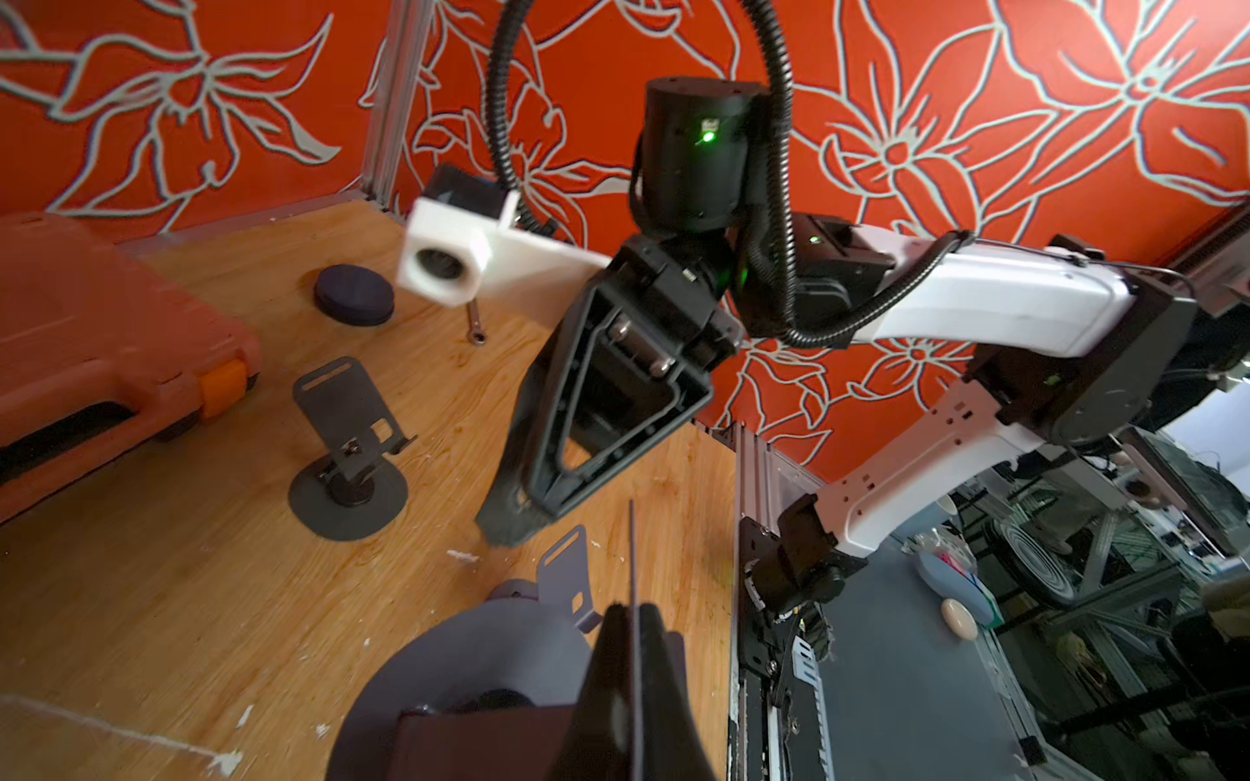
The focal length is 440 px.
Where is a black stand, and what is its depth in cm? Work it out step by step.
Location: (340, 502)
Endpoints: (347, 540), (355, 359)
Apparent size = sqrt((355 - 347)^2 + (540 - 359)^2) = 181 px
True size: about 14.0 cm
Distance = focal length * true size / apparent size = 440 * 14.0 / 181 = 34.0 cm
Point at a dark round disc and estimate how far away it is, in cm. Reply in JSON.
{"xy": [353, 294], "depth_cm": 50.8}
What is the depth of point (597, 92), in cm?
61.3
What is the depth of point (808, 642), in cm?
54.5
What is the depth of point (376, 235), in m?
0.63
